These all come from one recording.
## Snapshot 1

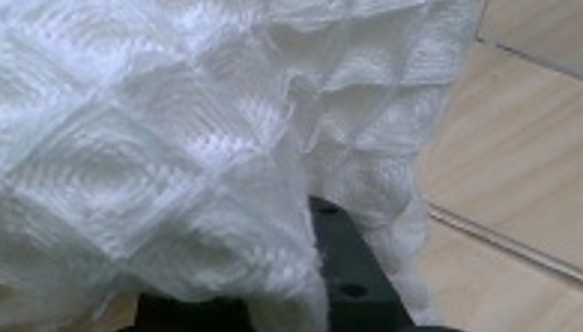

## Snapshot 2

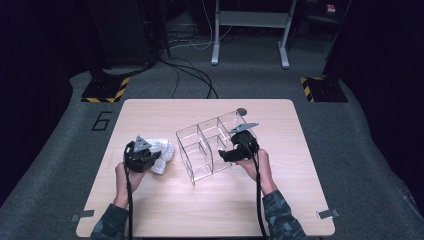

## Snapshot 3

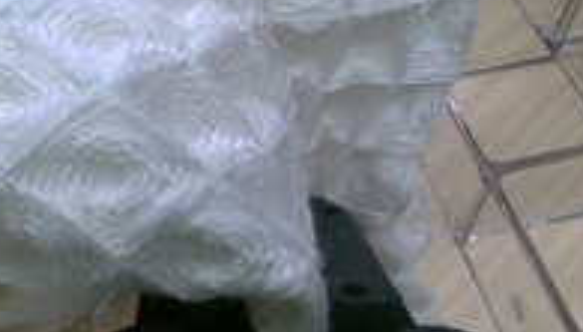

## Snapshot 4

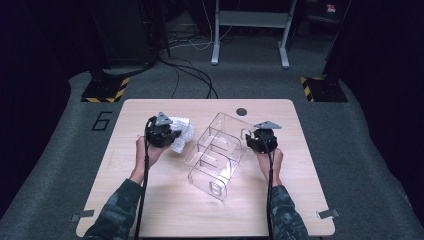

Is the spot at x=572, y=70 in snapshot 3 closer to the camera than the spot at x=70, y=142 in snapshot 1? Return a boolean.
false
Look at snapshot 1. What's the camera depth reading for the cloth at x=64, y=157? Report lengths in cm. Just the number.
7.0
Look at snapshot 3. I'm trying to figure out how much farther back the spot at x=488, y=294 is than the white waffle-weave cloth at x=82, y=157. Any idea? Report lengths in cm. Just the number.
16.8
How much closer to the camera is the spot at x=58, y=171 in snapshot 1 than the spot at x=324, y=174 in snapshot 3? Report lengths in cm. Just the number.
4.9
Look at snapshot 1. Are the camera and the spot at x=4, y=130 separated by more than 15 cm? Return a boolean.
false
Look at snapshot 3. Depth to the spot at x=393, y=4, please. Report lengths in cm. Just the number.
9.8
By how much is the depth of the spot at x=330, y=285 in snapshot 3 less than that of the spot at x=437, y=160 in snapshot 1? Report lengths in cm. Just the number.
12.9
